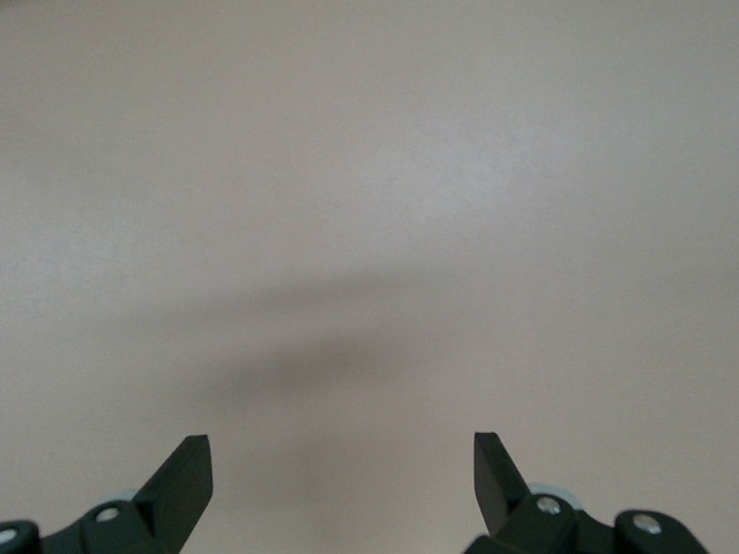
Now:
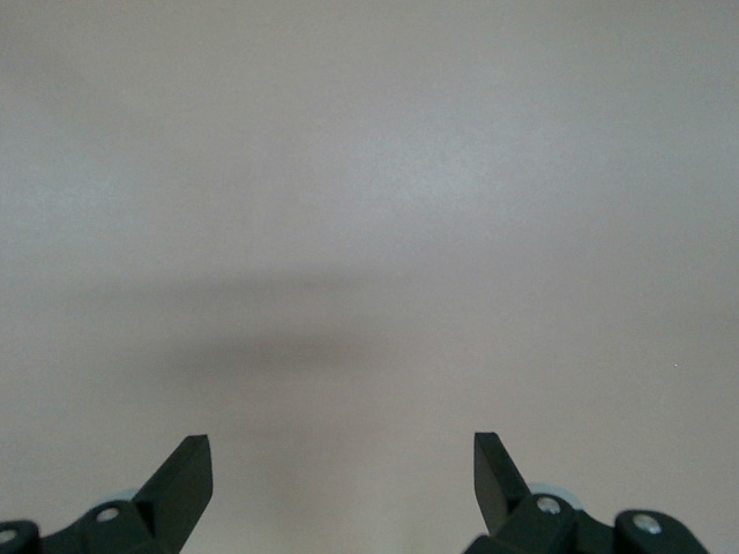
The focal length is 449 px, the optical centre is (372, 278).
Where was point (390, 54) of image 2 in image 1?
[381, 69]
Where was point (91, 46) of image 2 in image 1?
[71, 113]
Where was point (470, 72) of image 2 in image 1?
[472, 74]
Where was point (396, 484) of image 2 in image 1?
[452, 538]
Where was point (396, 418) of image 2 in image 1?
[442, 465]
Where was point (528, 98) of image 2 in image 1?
[542, 92]
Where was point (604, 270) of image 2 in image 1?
[659, 273]
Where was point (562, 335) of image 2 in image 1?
[620, 352]
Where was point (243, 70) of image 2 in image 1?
[226, 113]
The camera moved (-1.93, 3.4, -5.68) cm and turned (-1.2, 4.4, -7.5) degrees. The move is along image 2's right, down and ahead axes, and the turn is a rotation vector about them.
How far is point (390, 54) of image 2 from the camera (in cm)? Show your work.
Match in image 1: (381, 69)
Lens distortion: small
Without the rotation = (381, 69) rotated by (1.2, -4.4, 7.5) degrees = (375, 58)
Shift in x = 375 − 390 = -15 px
Pixels from centre = 375 − 372 = 3 px
Depth = (focal length × move right − pixels from centre × move ahead) ÷ shift = (449 × (-1.93) − 3 × (-5.68)) ÷ (-15) = (-866.57 − (-17.04)) ÷ (-15) = -849.53 ÷ (-15) = 56.6 cm
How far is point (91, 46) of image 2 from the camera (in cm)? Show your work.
Match in image 1: (71, 113)
Lens distortion: small
Without the rotation = (71, 113) rotated by (1.2, -4.4, 7.5) degrees = (42, 50)
Shift in x = 42 − 91 = -49 px
Pixels from centre = 42 − 372 = -330 px
Depth = (focal length × move right − pixels from centre × move ahead) ÷ shift = (449 × (-1.93) − (-330) × (-5.68)) ÷ (-49) = (-866.57 − 1874.4) ÷ (-49) = -2740.97 ÷ (-49) = 55.9 cm
